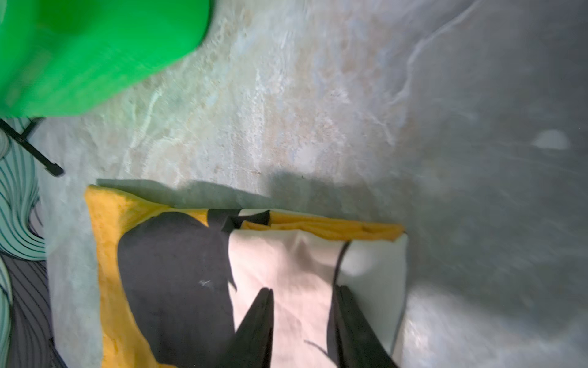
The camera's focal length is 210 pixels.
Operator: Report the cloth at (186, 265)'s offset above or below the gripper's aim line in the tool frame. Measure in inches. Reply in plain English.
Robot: You'd move 1.3 inches down.
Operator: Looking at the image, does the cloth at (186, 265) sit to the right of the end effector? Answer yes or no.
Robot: No.
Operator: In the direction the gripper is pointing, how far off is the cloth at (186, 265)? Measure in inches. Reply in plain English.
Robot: About 1.9 inches.
